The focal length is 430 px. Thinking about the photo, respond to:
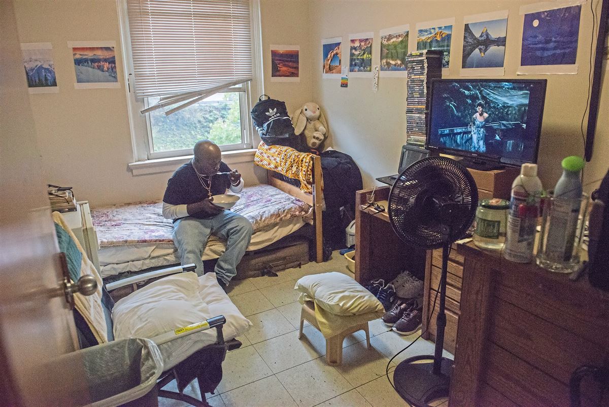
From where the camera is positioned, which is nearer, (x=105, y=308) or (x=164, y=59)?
(x=105, y=308)

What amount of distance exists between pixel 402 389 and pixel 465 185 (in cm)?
101

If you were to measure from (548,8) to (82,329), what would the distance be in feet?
8.15

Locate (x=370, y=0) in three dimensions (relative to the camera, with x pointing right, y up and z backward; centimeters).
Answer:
(51, 156, -333)

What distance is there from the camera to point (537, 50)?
7.29 ft

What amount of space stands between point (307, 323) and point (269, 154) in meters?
1.69

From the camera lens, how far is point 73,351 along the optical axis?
1118 millimetres

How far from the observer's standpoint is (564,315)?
1.15 m

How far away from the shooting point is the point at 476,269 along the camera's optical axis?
134 centimetres

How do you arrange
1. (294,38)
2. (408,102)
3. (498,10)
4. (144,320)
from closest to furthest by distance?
(144,320) < (498,10) < (408,102) < (294,38)

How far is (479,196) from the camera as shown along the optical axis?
221cm

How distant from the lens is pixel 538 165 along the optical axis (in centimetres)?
229

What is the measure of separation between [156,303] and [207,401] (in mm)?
518

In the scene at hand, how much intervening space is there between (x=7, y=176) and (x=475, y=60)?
2.51 meters

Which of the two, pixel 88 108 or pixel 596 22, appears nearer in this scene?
pixel 596 22

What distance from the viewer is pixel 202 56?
3.85m

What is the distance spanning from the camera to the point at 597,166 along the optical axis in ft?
6.70

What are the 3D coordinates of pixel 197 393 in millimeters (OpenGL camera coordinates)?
(-498, -884, -2021)

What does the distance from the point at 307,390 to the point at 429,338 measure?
2.58 ft

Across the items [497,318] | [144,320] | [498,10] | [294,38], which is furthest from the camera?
[294,38]

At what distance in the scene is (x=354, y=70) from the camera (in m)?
3.61

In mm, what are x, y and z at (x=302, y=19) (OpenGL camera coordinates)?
(-22, 1735, -4098)

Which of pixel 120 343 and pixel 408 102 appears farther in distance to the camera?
pixel 408 102
